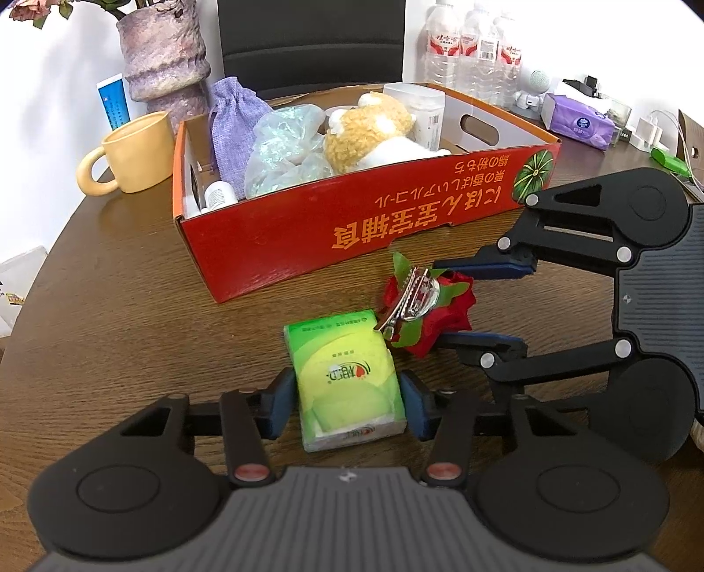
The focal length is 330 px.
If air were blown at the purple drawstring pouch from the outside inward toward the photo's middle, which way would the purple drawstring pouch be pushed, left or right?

right

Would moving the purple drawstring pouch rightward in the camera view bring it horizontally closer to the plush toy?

yes

